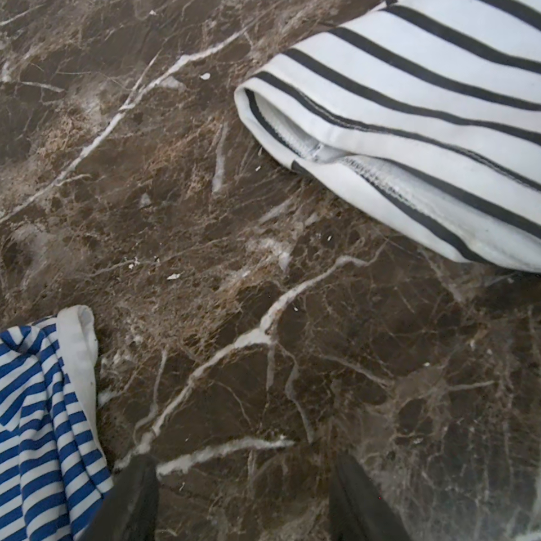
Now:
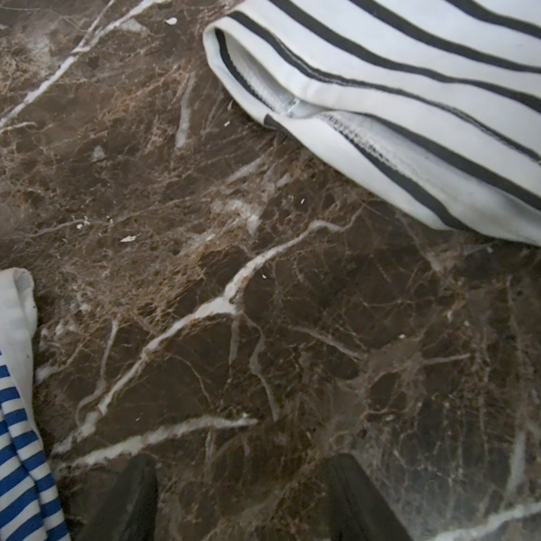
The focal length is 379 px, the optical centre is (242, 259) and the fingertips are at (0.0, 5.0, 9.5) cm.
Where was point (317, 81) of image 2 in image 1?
[339, 127]
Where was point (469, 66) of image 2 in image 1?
[483, 107]
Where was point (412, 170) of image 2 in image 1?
[431, 209]
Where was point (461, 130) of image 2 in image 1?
[476, 171]
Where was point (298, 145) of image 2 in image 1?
[323, 187]
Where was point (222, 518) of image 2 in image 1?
[265, 531]
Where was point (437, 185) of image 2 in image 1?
[455, 222]
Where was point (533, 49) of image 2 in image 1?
out of view
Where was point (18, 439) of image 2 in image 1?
[86, 457]
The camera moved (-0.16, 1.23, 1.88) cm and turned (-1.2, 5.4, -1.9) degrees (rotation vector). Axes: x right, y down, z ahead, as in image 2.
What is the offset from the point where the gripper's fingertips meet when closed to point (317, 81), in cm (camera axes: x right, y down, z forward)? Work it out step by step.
Match in image 1: (339, 127)
Lens distortion: small
With the camera's turn undone = (339, 127) rotated by (1.2, -5.4, 1.9) degrees = (307, 123)
Disparity in y = 123 - 81 = 42 px
Pixels from centre = 123 - 259 = -136 px
Depth = (focal length * move down - pixels from centre * move ahead) / disparity = (379 * 1.23 - (-136) * 1.88) / 42 = (466.17 - (-255.68)) / 42 = 721.85 / 42 = 17.2 cm
Right of the camera: about 3.4 cm
Down from the camera: about -7.5 cm
From the fingertips = (right, down, depth) - fingertips = (3.4, -7.5, 17.2) - (0.0, 5.0, 9.5) = (3.4, -12.5, 7.7) cm
If I closed now, would that point be between the fingertips? no
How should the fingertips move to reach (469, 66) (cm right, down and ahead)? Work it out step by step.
Match in image 1: (483, 107)
Lens distortion: small
With the camera's turn undone = (483, 107) rotated by (1.2, -5.4, 1.9) degrees = (442, 113)
Disparity in y = 113 - 66 = 47 px
Pixels from centre = 113 - 259 = -146 px
Depth = (focal length * move down - pixels from centre * move ahead) / disparity = (379 * 1.23 - (-146) * 1.88) / 47 = (466.17 - (-274.48)) / 47 = 740.65 / 47 = 15.8 cm
Right of the camera: about 9.5 cm
Down from the camera: about -7.5 cm
From the fingertips = (right, down, depth) - fingertips = (9.5, -7.5, 15.8) - (0.0, 5.0, 9.5) = (9.5, -12.5, 6.3) cm
If I closed now, would that point be between the fingertips? no
